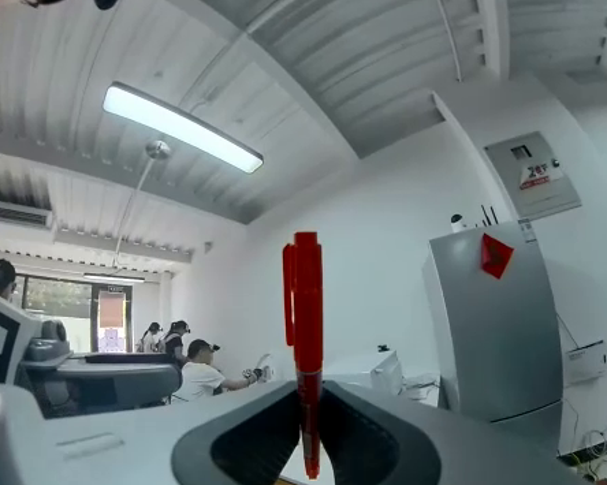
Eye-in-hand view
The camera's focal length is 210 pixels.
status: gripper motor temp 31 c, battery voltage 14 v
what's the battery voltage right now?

14 v

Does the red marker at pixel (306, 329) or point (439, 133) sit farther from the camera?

Looks like point (439, 133).

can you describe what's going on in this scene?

a gripper is holding a red marker upright in a bright room with white walls. a grey fridge stands on the right, and a few people are over on the left near some equipment. there's a window or glass door behind them.

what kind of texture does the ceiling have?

the ceiling has a ridged, corrugated look with long parallel lines.

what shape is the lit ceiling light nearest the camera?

a long, thin rectangle

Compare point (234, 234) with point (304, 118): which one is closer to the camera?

It looks like point (304, 118) is nearer.

